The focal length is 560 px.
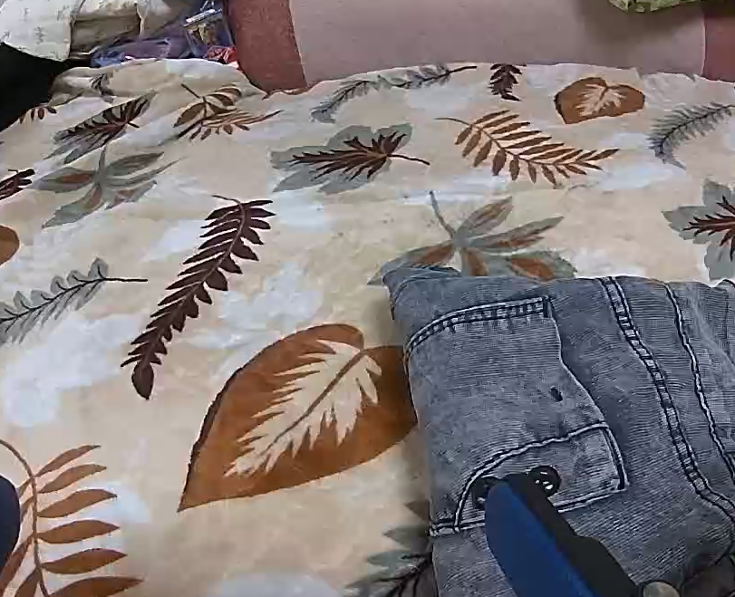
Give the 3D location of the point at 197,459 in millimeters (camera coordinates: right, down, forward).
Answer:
(-94, 91, 292)

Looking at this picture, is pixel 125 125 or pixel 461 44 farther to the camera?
pixel 461 44

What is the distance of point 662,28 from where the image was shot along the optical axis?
66.9 cm

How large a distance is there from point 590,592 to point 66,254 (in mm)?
491

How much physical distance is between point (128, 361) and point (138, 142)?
0.33 meters

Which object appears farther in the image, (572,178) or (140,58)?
(140,58)

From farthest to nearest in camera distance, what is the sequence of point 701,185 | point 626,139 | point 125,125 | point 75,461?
point 125,125, point 626,139, point 701,185, point 75,461

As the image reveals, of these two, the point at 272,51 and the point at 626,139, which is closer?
the point at 626,139

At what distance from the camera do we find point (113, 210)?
1.587 ft

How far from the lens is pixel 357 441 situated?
0.30 meters

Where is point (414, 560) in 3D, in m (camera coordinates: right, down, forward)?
(0.027, 0.125, 0.248)

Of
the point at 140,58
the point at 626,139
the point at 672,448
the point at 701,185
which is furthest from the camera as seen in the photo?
the point at 140,58

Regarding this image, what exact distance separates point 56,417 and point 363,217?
28.6cm

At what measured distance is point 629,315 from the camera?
0.942 feet

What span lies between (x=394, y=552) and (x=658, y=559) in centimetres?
12.6

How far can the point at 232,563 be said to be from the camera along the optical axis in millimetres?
249

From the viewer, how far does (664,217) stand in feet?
1.46

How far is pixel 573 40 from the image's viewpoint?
27.18 inches

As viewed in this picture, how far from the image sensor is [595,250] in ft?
1.38

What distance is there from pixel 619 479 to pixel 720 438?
7.8 centimetres

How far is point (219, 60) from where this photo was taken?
0.74 metres

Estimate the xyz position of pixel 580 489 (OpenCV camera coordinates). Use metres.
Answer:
(0.092, 0.077, 0.211)

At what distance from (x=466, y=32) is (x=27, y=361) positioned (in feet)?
2.19
